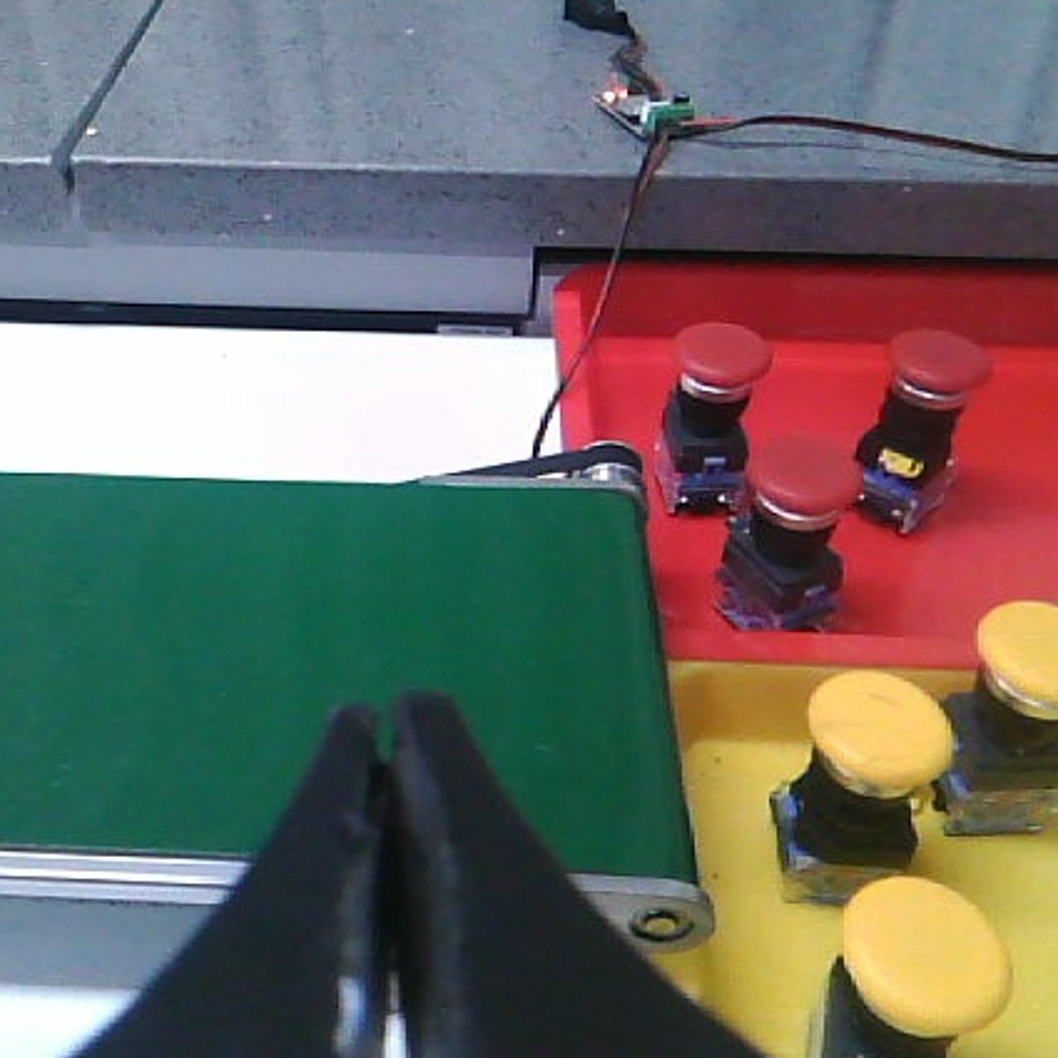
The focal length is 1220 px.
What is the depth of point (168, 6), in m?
0.713
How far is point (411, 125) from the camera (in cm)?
59.0
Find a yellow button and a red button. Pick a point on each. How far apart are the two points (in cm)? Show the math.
Yellow button: at (924, 957), depth ≈ 28.7 cm
Red button: at (720, 354), depth ≈ 47.0 cm
Offset across the image ≈ 15.6 cm
Depth offset = 47.0 - 28.7 = 18.3 cm
Straight-line distance = √(offset across the image² + depth offset²) = √(15.6² + 18.3²) = 24.0 cm
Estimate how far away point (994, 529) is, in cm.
50.1
